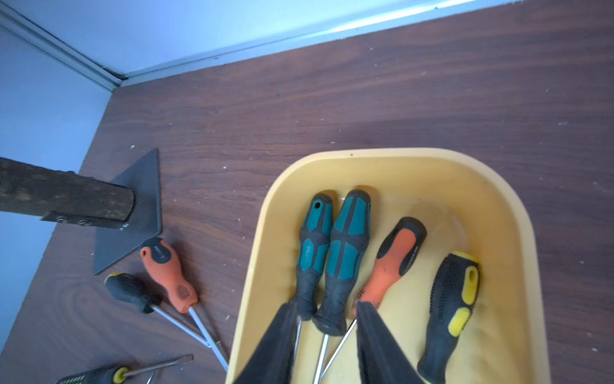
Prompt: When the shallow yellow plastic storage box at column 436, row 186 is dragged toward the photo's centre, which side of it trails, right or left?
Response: Right.

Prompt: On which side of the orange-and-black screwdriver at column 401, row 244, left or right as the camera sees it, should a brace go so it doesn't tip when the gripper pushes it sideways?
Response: Right.

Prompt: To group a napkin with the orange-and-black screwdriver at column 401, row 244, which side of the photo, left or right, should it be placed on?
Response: Right.

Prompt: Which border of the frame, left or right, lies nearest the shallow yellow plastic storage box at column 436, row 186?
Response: Right.

